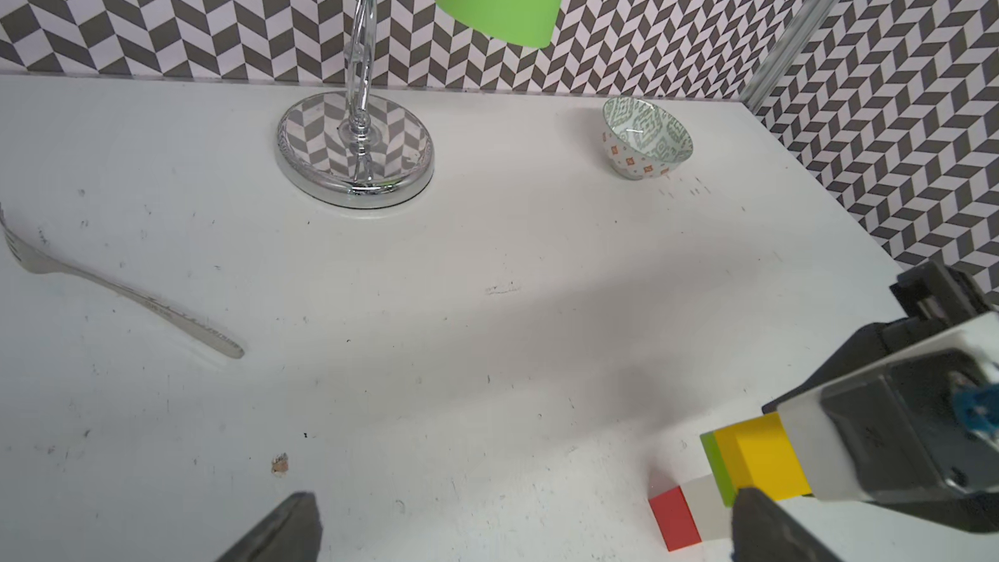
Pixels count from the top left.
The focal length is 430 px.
(1) Should the TCP slide left or right to align with the metal fork?
Solution: left
(2) tcp to the metal fork along the approach axis, how far
In metres, please. Digits only.
Solution: 0.182
